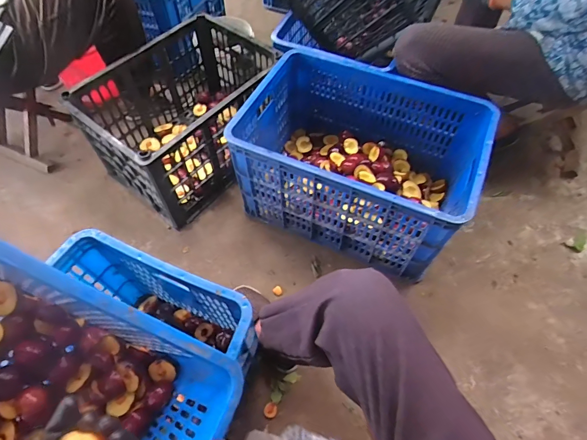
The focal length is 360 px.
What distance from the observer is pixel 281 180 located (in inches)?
32.91

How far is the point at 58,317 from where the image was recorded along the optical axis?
0.561m

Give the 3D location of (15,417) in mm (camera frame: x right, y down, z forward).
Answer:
(-415, 294, 538)

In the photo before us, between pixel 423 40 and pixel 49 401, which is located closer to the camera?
pixel 49 401

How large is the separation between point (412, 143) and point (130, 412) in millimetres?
911

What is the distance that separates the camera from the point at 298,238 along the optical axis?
1007mm

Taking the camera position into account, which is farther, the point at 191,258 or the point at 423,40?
the point at 191,258

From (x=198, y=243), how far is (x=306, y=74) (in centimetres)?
56.7

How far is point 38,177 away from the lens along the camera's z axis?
1122 millimetres

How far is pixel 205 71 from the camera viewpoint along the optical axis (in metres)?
1.197

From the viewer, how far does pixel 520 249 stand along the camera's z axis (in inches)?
38.69

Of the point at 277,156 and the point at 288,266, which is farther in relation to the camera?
the point at 288,266

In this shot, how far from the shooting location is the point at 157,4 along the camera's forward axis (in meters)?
1.133

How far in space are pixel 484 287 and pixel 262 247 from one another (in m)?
0.588

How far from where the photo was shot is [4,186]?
1.105m

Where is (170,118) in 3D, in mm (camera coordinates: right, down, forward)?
(-403, -332, 1176)

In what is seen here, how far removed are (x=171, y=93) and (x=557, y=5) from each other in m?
1.044

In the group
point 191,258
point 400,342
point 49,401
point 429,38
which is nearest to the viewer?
point 400,342

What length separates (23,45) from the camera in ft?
2.804

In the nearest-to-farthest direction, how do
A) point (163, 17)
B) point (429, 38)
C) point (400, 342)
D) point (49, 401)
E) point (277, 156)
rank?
1. point (400, 342)
2. point (49, 401)
3. point (277, 156)
4. point (429, 38)
5. point (163, 17)

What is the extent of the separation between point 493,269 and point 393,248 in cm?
31.9

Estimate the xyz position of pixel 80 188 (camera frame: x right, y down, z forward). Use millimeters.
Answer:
(-646, -97, 1094)

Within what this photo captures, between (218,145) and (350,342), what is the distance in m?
0.688
